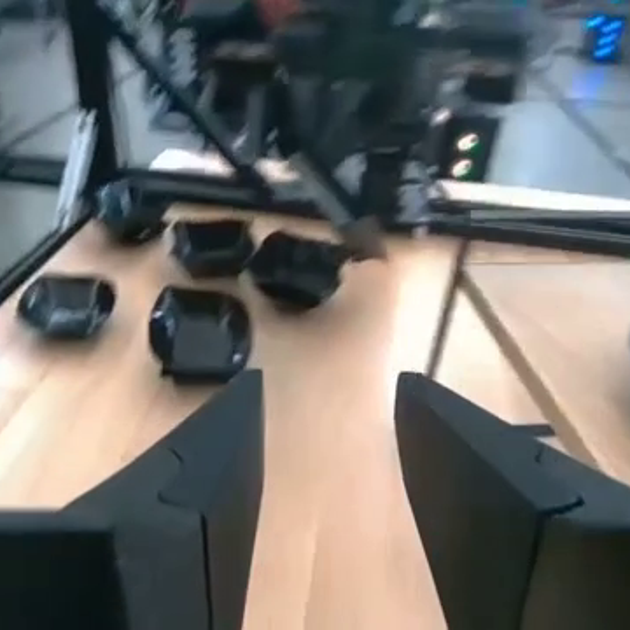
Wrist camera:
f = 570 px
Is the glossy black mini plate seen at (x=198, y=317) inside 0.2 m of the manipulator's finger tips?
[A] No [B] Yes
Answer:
[A] No
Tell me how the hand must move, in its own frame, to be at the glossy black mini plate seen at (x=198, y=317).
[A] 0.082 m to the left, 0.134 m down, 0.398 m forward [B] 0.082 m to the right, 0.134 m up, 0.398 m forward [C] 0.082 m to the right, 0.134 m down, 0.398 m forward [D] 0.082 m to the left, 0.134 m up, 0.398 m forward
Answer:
[A] 0.082 m to the left, 0.134 m down, 0.398 m forward
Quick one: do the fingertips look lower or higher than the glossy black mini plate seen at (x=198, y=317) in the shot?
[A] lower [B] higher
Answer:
[A] lower
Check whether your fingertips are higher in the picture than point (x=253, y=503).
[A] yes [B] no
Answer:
[A] yes
